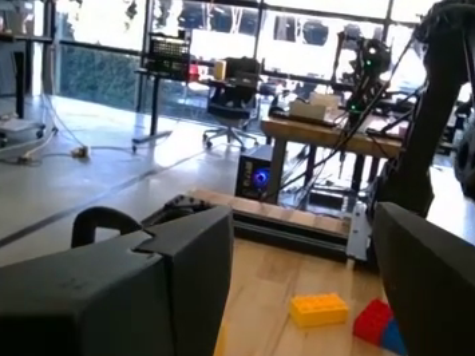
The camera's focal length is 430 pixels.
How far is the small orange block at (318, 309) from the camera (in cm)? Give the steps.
True size ≈ 6.7 cm
Opposite edges: (290, 312), (346, 308)
Size in the image = √((346 - 290)² + (312 - 308)²) = 56 px
Depth = focal length · true size / size in the image = 430 · 6.7 / 56 = 51.4 cm
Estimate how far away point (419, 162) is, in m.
0.57
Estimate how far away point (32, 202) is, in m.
2.66
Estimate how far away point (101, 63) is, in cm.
481.4
